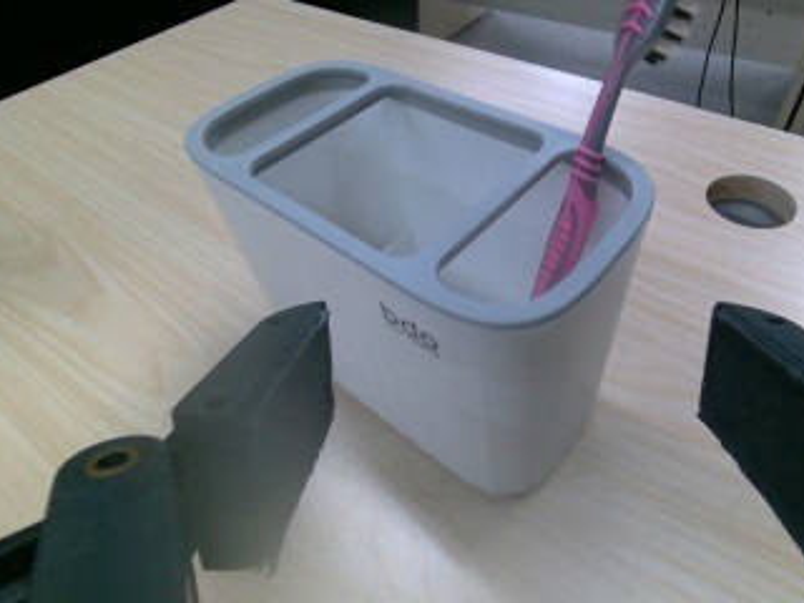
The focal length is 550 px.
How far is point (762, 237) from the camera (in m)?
0.296
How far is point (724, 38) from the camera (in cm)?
126.8
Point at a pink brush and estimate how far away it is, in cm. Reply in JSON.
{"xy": [591, 164], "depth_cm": 16.1}
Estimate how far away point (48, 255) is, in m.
0.324
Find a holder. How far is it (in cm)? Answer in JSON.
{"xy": [415, 315], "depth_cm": 13.6}
